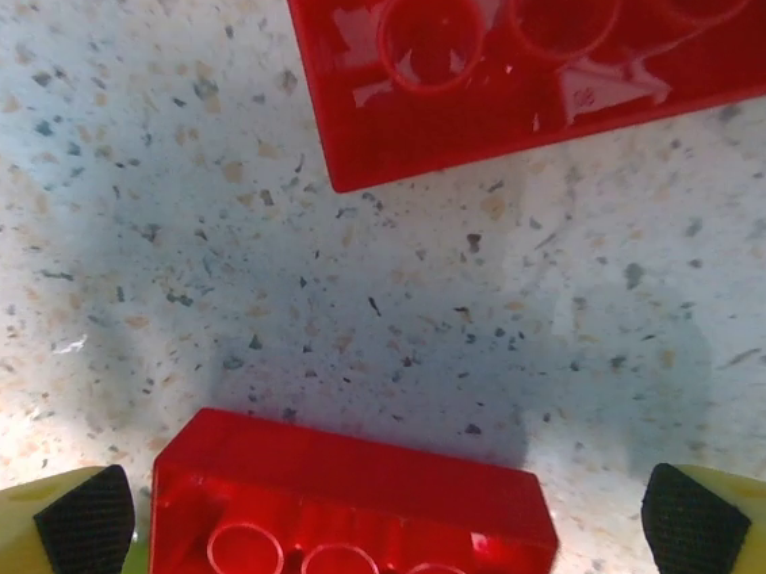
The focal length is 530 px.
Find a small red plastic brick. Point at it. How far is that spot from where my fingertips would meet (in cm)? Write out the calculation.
Where the fingertips would meet: at (387, 493), depth ≈ 9.3 cm
Small red plastic brick: at (283, 520), depth ≈ 8.8 cm
Forward = object depth − fingertip depth = 8.8 − 9.3 = -0.5 cm
Right of the fingertips ≈ -1.7 cm
Down from the fingertips ≈ 0.3 cm
Distance = √(forward² + right² + down²) = √((-0.5)² + (-1.7)² + 0.3²) = 1.8 cm
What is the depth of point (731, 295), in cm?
8.9
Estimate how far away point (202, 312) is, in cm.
9.9
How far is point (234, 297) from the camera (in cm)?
9.8
